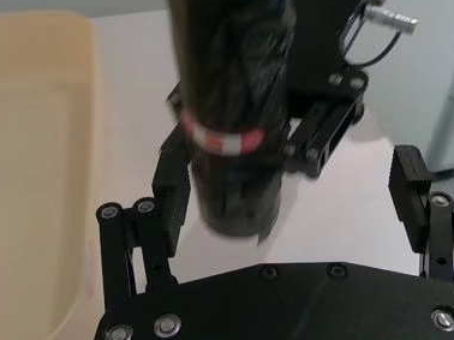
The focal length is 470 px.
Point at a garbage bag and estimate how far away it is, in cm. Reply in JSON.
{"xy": [231, 63], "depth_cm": 13.9}
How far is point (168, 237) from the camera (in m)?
0.150
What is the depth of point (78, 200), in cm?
42.9
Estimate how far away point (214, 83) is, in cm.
14.6
